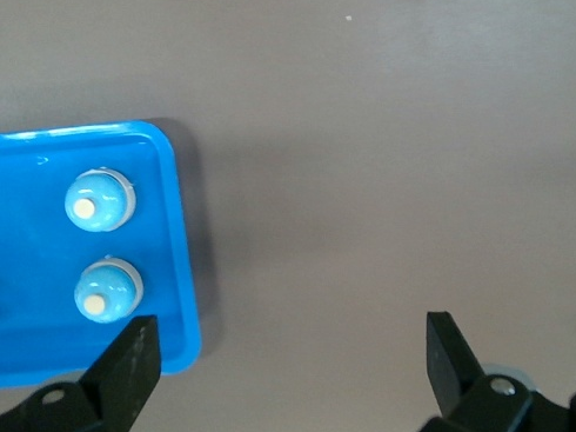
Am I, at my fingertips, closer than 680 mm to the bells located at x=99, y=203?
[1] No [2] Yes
2
